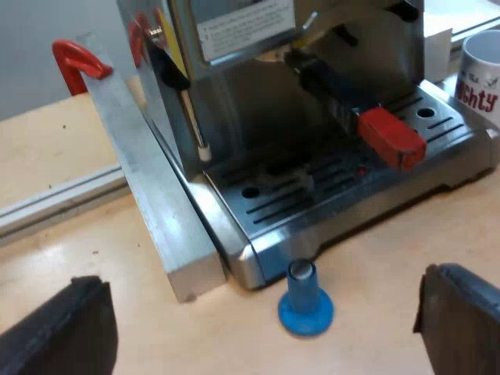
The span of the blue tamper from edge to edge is 44 mm.
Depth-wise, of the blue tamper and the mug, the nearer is the blue tamper.
